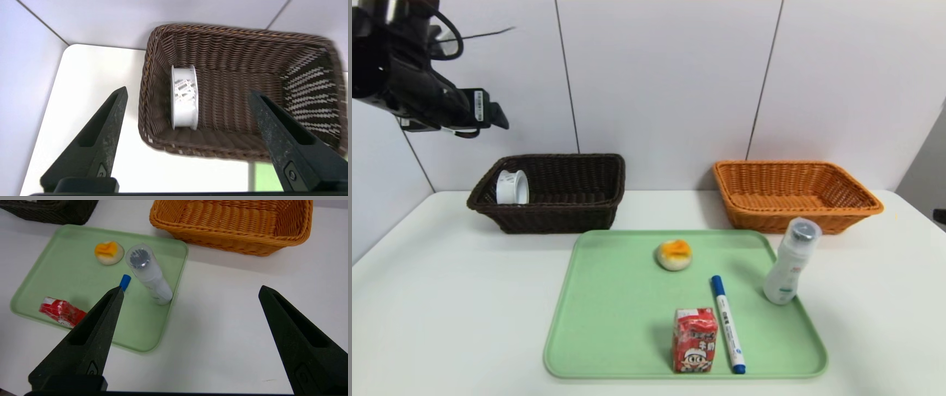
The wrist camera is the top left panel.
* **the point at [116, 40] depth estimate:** 37.1 centimeters
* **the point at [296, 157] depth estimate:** 7.5 centimeters
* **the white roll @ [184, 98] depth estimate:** 24.7 centimeters
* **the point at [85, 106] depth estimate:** 37.0 centimeters
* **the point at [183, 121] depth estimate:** 26.0 centimeters
